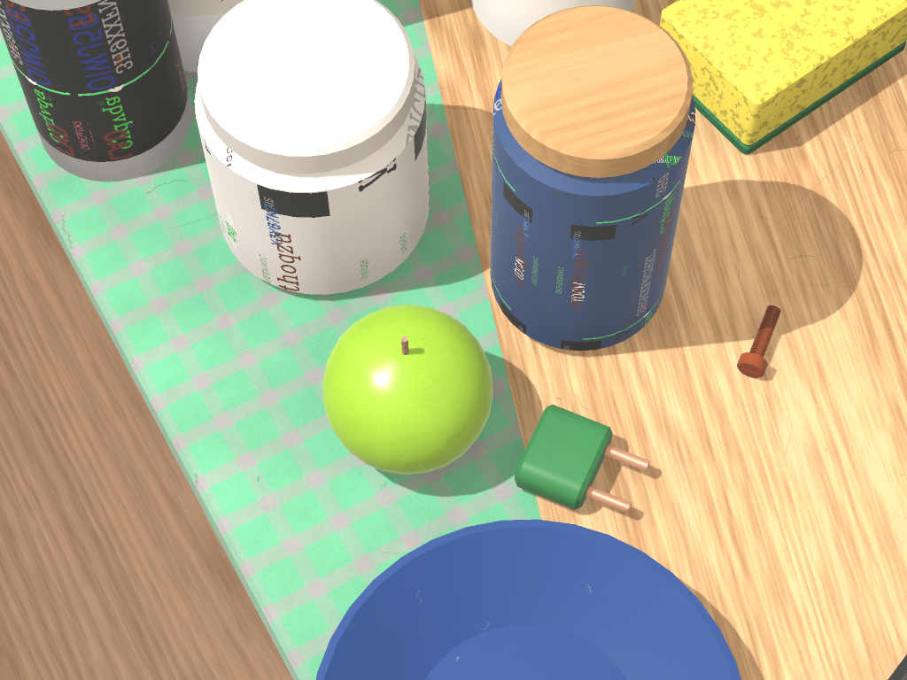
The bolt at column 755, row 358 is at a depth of 71.4cm.
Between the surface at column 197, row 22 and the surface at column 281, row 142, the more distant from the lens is the surface at column 197, row 22.
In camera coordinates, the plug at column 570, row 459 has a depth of 68.8cm.
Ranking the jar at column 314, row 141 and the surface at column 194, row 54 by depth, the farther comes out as the surface at column 194, row 54.
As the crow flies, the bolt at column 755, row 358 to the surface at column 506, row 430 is 10.2cm.
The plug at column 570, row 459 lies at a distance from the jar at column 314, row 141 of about 15.4cm.
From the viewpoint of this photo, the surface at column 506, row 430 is 71.3cm away.
